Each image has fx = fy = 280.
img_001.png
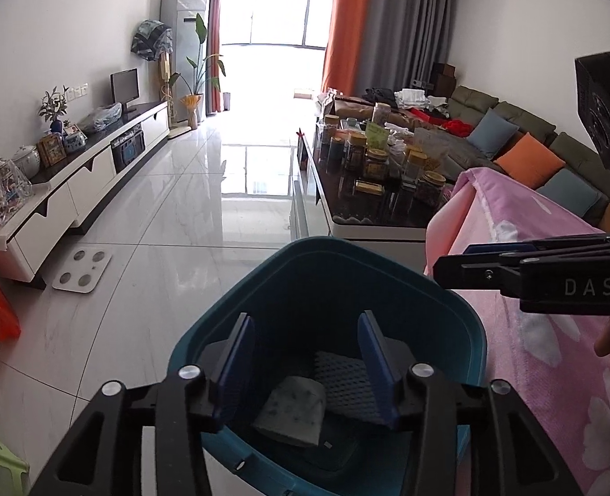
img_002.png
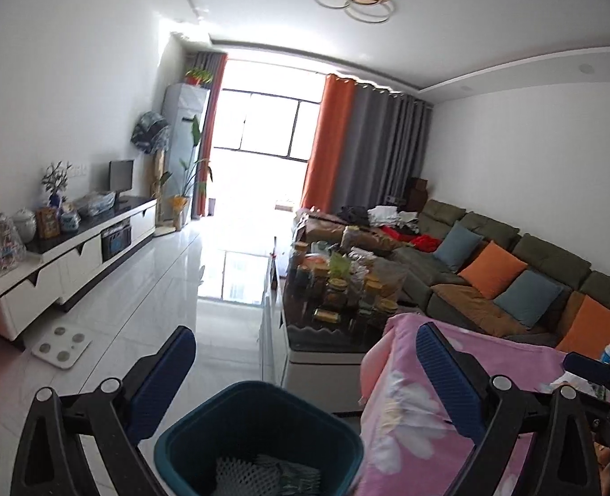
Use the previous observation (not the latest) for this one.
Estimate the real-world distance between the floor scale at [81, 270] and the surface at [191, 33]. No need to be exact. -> It's about 2.53 m.
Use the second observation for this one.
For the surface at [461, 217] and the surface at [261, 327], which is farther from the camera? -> The surface at [461, 217] is further.
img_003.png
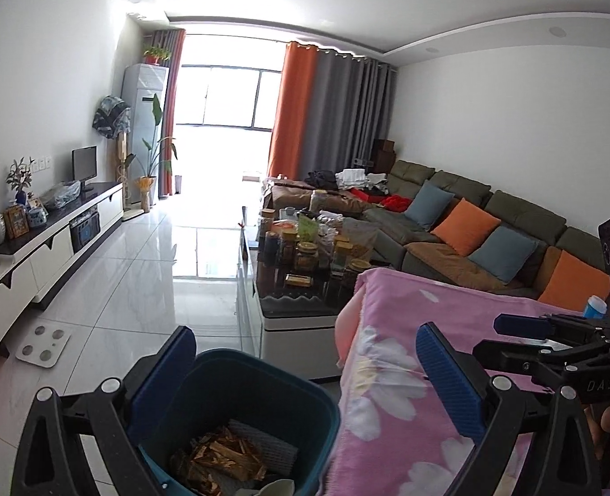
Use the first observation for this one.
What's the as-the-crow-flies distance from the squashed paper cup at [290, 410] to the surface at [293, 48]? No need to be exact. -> Roughly 4.26 m.
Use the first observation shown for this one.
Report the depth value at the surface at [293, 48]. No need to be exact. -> Its depth is about 3.20 m.
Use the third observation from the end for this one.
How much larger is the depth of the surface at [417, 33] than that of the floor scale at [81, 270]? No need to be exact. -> 1.44 m farther.
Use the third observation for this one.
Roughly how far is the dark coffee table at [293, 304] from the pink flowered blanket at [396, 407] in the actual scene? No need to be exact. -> Straight line: 0.69 m.
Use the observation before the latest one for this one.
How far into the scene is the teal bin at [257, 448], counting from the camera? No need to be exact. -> Approximately 0.32 m.
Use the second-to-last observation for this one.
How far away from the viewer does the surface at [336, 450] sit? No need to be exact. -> Estimated at 0.26 m.
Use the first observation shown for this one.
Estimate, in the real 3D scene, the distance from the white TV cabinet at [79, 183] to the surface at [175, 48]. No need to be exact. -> About 1.91 m.
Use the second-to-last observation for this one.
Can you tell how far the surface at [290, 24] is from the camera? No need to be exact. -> That's 2.01 m.
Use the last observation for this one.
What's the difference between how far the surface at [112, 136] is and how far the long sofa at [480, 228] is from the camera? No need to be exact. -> Roughly 0.49 m.
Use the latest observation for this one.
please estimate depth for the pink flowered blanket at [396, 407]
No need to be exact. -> Around 0.21 m.
